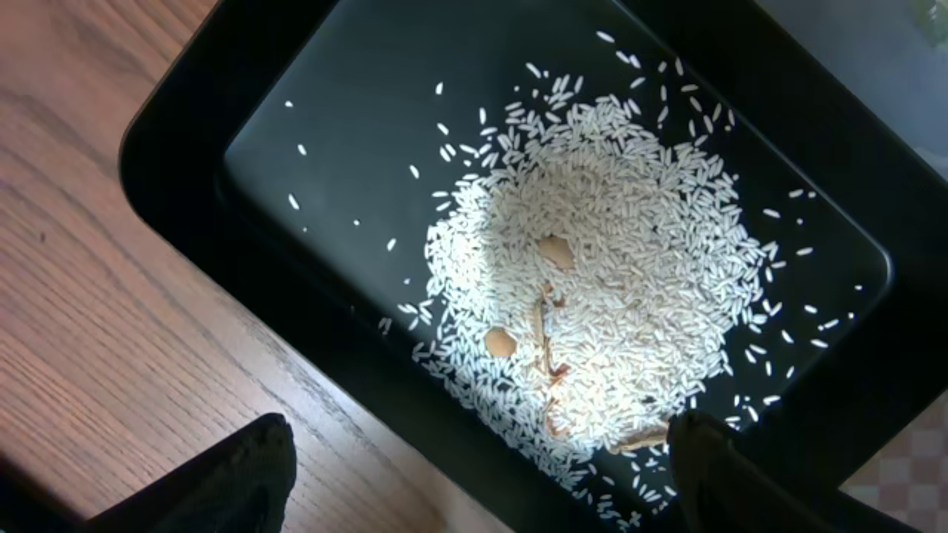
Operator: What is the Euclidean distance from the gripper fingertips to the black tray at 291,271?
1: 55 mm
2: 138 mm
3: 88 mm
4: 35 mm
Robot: 2: 138 mm
